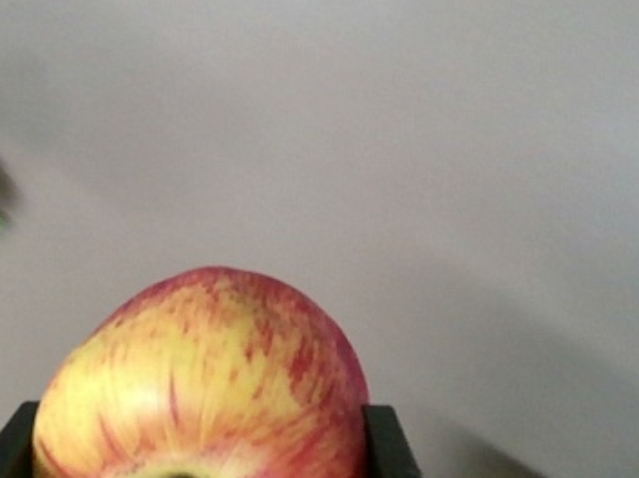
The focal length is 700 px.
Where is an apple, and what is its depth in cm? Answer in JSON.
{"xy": [198, 437], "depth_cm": 12.1}
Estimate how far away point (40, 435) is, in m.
0.13
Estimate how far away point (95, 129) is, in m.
0.38
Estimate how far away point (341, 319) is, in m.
0.36
